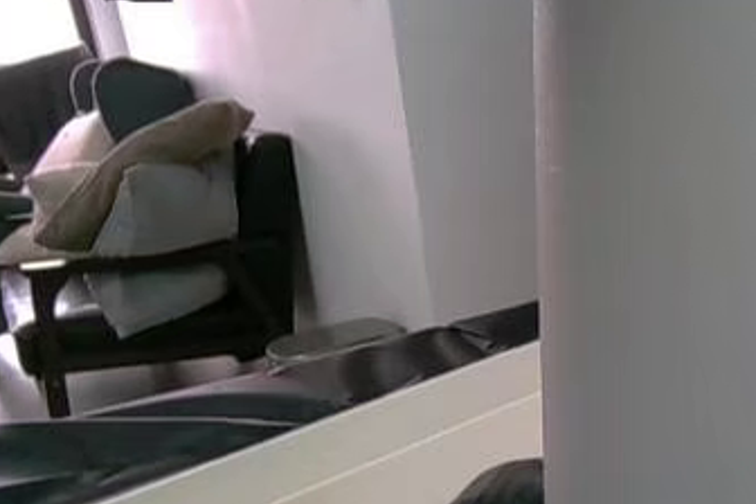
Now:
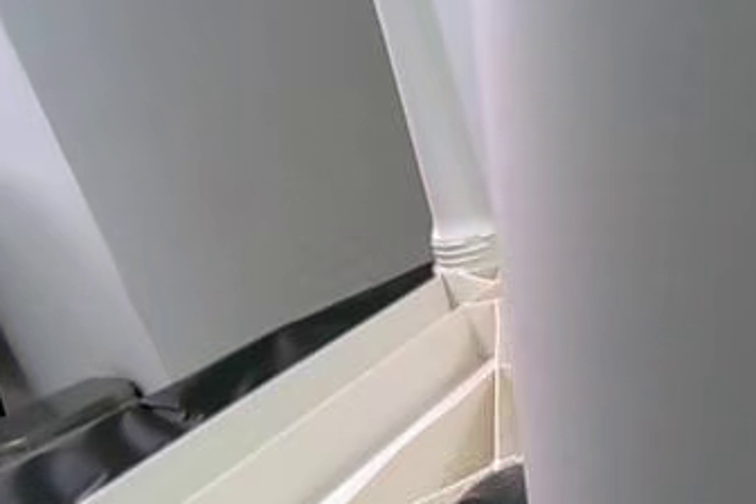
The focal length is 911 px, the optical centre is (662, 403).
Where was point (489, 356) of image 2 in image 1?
out of view
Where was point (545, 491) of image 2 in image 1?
moved
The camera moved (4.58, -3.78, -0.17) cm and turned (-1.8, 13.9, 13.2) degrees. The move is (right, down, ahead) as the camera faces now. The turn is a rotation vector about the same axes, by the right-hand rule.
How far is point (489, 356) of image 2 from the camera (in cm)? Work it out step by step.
In image 1: out of view, so can't triangulate
Depth ~ 52.0 cm
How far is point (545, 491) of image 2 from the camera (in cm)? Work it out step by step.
In image 1: it moved, so can't triangulate
Depth ~ 6.3 cm
